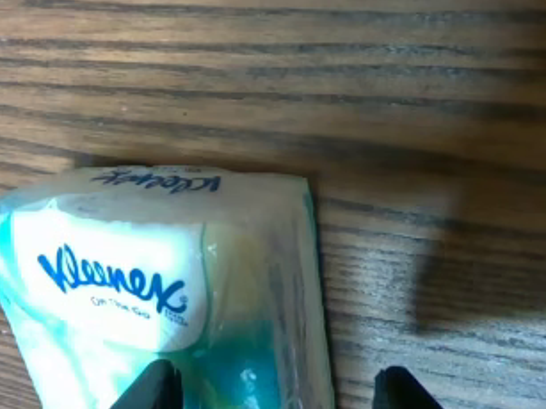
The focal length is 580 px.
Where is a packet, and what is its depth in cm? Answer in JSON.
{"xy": [150, 262], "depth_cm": 8.6}
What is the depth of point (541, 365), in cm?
9.9
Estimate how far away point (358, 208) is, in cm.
9.9
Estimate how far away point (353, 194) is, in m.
0.10
